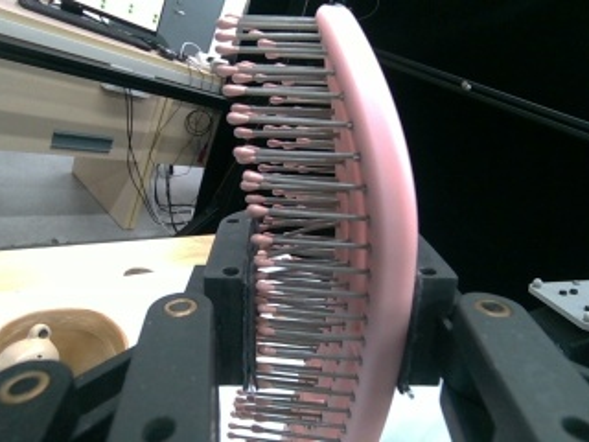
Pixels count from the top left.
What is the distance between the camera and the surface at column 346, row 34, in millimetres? 85mm
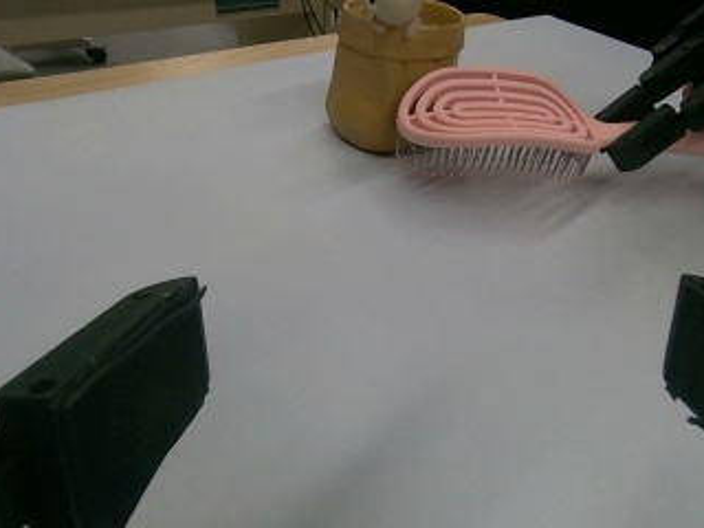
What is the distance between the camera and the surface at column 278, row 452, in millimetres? 158mm
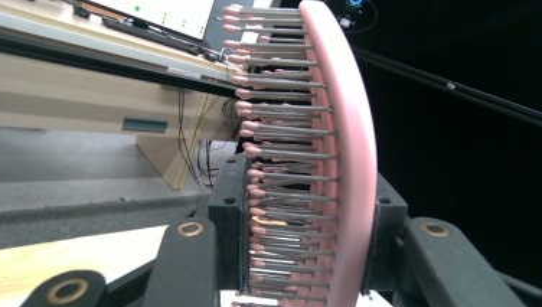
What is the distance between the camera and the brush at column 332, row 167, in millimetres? 83mm
